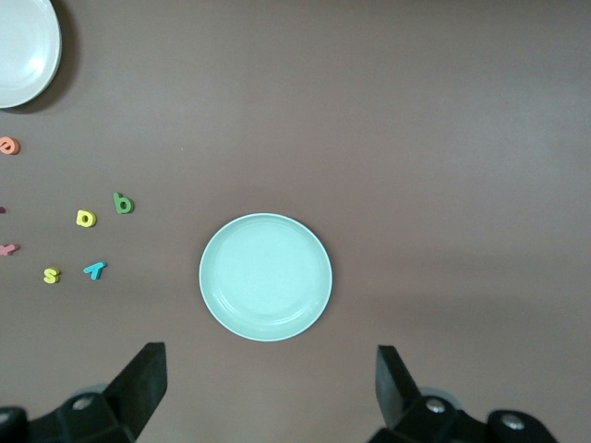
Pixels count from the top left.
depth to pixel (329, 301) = 558mm.
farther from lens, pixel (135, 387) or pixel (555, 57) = Pixel (555, 57).
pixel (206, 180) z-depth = 538mm.
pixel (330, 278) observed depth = 527mm.
